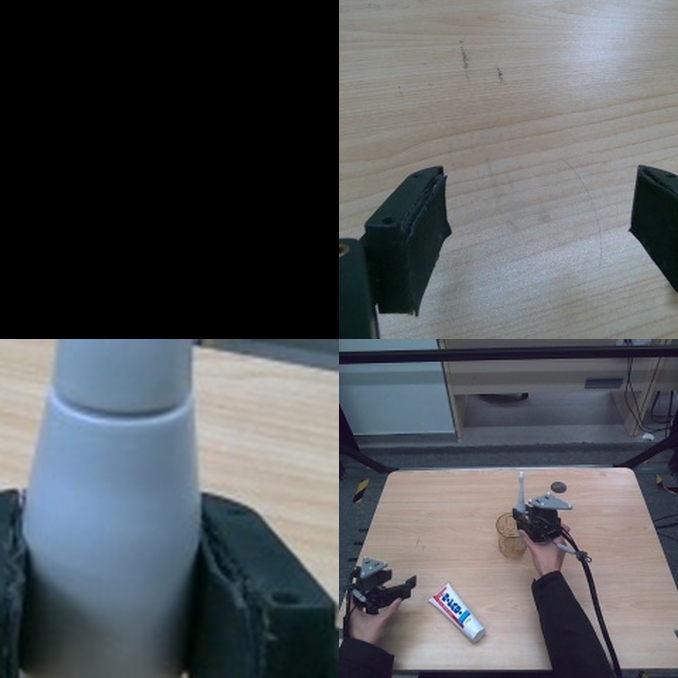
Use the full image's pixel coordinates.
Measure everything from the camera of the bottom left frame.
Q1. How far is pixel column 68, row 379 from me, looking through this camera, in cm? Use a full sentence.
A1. The estimated depth of pixel column 68, row 379 from the camera is 8.0 cm.

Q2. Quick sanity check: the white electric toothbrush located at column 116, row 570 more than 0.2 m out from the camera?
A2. no

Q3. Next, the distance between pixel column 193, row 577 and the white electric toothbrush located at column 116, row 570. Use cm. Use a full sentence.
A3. Going straight from pixel column 193, row 577 to the white electric toothbrush located at column 116, row 570 covers 1.3 cm.

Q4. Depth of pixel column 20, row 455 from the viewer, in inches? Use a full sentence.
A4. The range from the camera to pixel column 20, row 455 is 12.8 in.

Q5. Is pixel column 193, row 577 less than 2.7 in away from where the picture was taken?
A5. no

